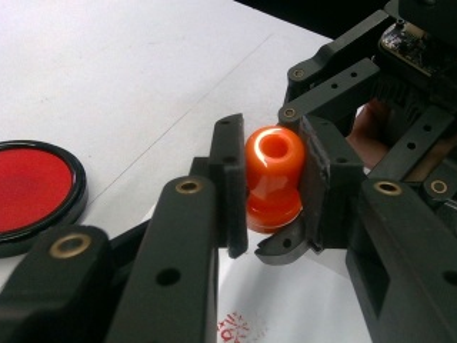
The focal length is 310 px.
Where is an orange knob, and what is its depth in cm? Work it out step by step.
Pixel: (273, 145)
Edge pixels: (274, 126), (274, 230)
Apparent size = 230 - 126 = 104 px
Physical size ≈ 3.6 cm
Distance = focal length × physical size / apparent size = 310 × 3.6 / 104 = 10.7 cm
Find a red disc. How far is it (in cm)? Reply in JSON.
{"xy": [9, 187], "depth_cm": 15.8}
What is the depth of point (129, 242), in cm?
7.5
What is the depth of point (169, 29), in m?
0.34
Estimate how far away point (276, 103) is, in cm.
29.2
